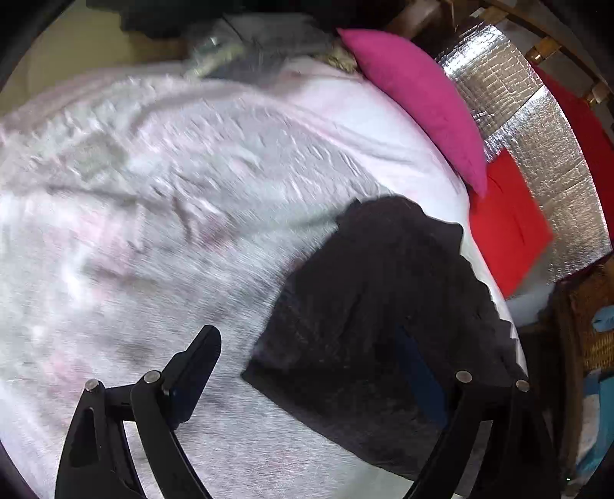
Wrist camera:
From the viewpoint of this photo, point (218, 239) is 15.5 cm away.
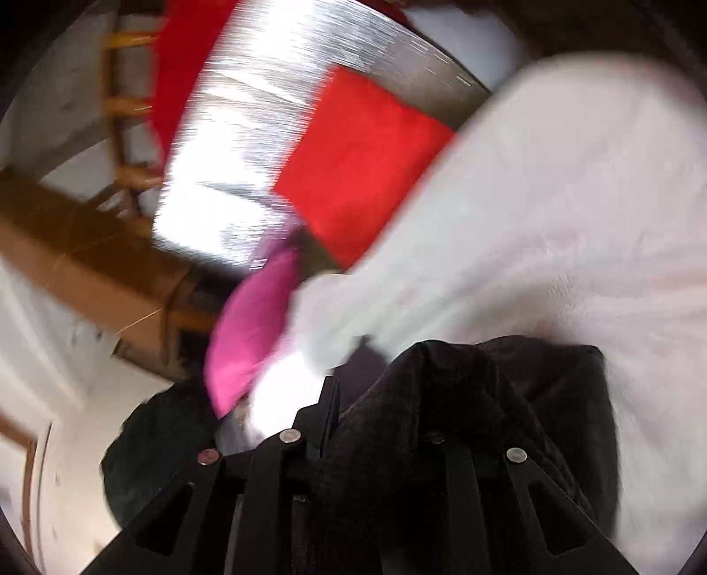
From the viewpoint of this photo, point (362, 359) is 33.7 cm away.
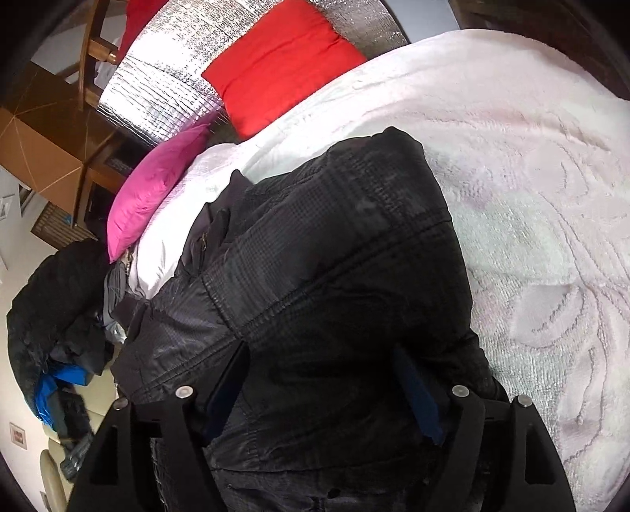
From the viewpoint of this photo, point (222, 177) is 43.7 cm away.
